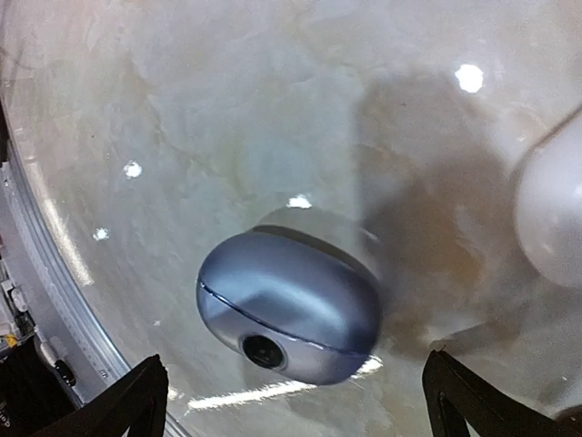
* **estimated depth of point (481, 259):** 8.1 cm
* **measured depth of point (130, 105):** 12.9 cm
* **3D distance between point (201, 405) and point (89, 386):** 36.3 cm
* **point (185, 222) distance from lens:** 13.3 cm
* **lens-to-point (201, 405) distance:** 19.1 cm
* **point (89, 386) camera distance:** 38.6 cm
